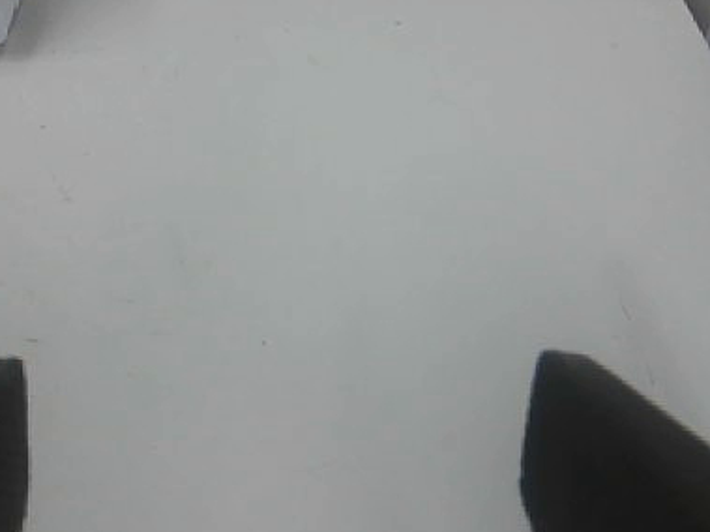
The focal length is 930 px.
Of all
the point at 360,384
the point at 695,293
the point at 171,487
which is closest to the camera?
the point at 171,487

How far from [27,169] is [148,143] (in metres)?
0.06

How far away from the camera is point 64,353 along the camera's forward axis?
1.323ft

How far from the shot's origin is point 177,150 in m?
0.48

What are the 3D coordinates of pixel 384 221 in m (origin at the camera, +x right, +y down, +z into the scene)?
(0.015, -0.022, 0.461)

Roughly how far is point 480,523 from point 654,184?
21.0cm

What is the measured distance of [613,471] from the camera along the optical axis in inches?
3.95

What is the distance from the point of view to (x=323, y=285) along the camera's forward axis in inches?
17.12

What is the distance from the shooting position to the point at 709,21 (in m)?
0.61

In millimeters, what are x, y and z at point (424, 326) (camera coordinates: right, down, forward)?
(31, 27, 426)

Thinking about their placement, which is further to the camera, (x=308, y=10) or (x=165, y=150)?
(x=308, y=10)

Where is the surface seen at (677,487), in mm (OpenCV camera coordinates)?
(29, 20, 90)

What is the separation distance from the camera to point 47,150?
0.47 m

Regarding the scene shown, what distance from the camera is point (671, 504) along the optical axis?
0.292 feet

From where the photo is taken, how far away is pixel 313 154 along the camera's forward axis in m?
0.48

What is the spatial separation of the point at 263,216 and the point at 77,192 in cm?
9.5

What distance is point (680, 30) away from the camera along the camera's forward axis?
0.57 m

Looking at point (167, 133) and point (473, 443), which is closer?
point (473, 443)

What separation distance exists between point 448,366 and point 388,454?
5.0 cm

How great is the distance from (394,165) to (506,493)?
6.98 inches

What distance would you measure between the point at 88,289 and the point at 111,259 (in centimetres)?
1.9

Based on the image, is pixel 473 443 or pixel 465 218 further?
pixel 465 218

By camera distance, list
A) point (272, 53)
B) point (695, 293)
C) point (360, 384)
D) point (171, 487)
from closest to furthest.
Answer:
point (171, 487), point (360, 384), point (695, 293), point (272, 53)
